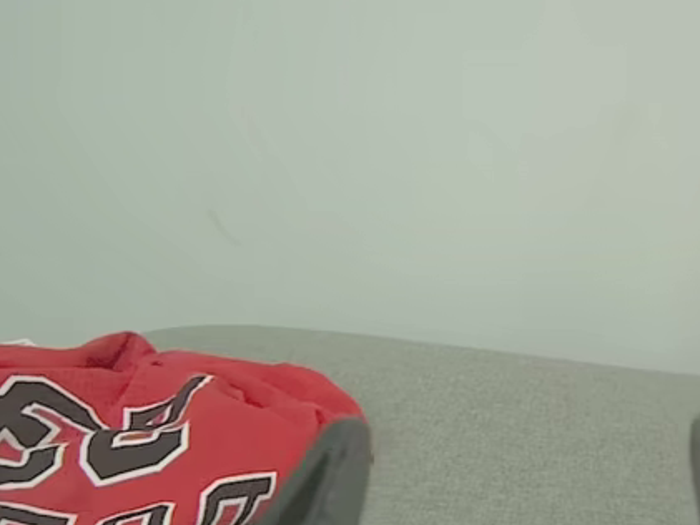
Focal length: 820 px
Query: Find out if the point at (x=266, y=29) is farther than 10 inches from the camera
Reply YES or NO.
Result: YES.
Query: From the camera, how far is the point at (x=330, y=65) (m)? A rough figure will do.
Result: 0.65 metres.
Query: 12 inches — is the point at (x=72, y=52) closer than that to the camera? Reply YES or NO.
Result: NO.
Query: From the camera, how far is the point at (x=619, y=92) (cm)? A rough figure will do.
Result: 60 centimetres.
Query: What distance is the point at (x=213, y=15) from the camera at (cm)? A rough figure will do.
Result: 67 centimetres.
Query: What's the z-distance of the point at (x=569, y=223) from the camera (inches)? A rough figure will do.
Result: 25 inches.
